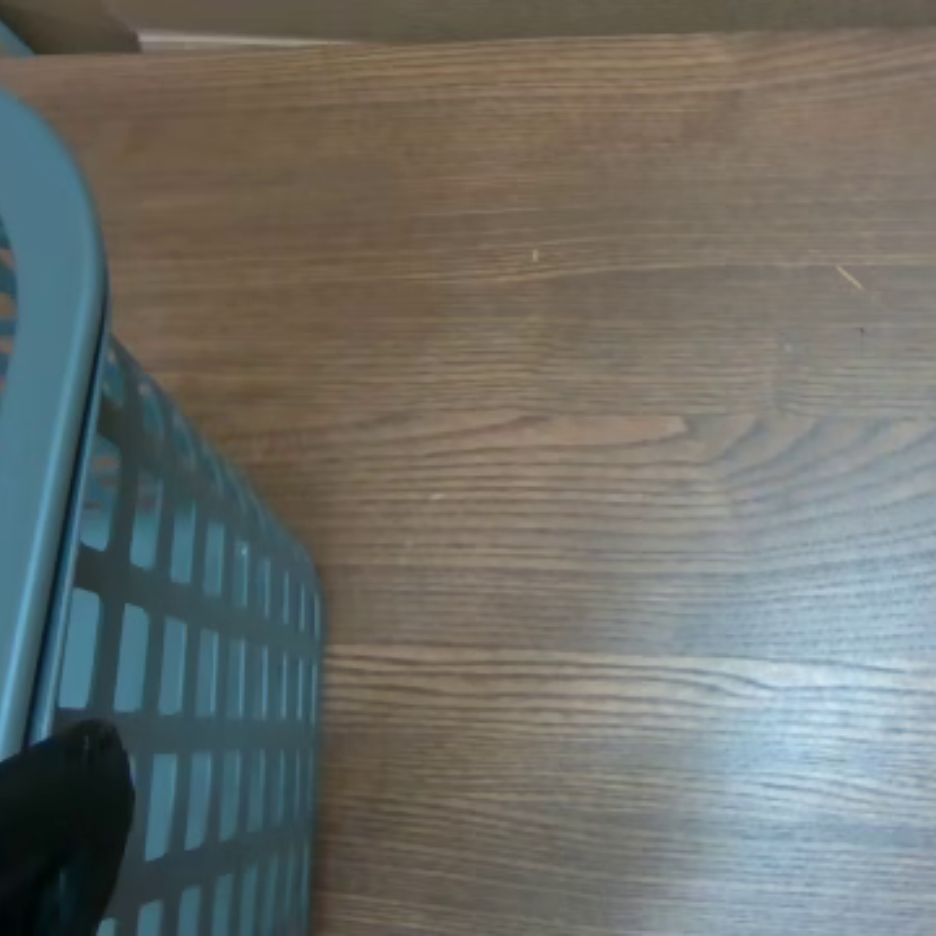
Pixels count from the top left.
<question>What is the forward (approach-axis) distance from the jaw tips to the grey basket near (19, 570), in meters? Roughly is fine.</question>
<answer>0.05 meters</answer>
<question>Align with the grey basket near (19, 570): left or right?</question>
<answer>left</answer>
